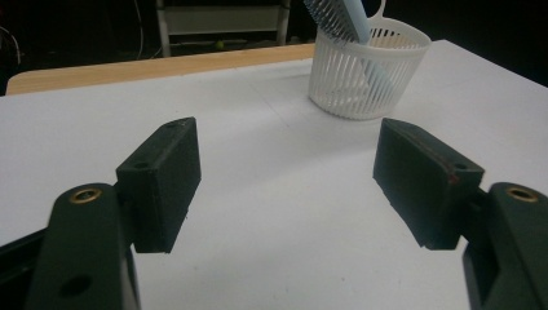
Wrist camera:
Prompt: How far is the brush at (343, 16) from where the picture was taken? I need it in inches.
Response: 10 in.

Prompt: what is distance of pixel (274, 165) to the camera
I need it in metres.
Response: 0.28 m.

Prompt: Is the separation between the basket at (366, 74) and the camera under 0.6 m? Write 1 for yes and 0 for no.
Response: 1

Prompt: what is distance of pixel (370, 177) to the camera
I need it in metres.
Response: 0.28 m.

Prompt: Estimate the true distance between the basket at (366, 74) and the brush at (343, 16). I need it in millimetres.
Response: 70 mm.

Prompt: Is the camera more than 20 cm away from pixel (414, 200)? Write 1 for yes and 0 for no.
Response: 0

